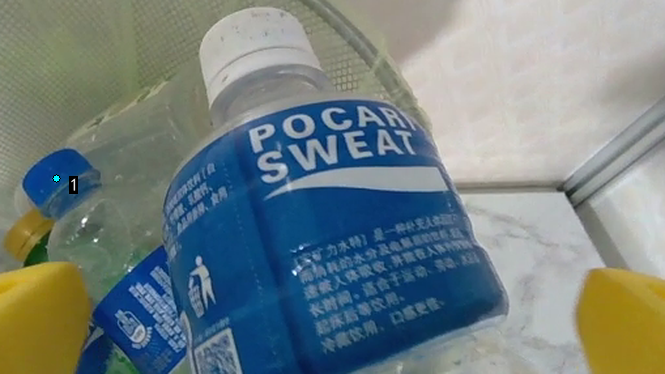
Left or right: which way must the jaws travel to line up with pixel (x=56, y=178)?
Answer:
Left.
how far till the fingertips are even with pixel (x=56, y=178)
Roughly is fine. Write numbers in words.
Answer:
Five inches.
